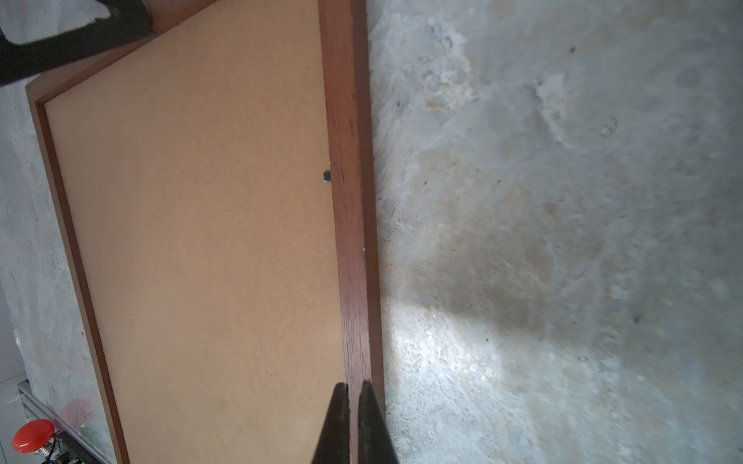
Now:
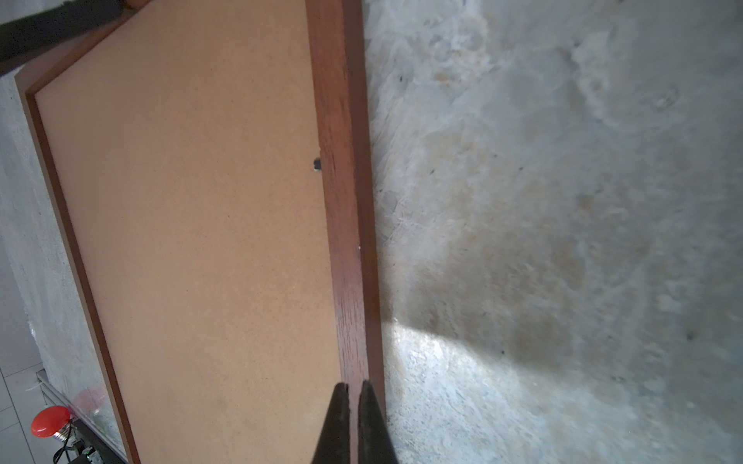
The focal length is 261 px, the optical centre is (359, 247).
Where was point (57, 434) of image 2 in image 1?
[41, 450]
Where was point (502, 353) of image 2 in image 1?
[486, 340]
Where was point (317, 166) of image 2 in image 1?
[327, 177]
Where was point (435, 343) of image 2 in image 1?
[429, 334]
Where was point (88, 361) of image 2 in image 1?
[79, 369]
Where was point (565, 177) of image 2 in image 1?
[535, 189]
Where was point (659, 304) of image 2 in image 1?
[611, 293]
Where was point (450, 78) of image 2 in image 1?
[439, 105]
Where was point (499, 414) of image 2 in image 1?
[485, 397]
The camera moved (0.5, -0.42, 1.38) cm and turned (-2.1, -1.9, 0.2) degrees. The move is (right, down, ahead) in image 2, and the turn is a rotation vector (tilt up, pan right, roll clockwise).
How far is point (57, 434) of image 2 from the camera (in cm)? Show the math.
In image 1: (41, 450)
Lens distortion: small, but non-square pixels can throw off triangulation
Depth ≈ 46.0 cm
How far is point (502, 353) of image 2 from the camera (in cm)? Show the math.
In image 1: (486, 340)
Lens distortion: small, but non-square pixels can throw off triangulation
Depth ≈ 10.1 cm
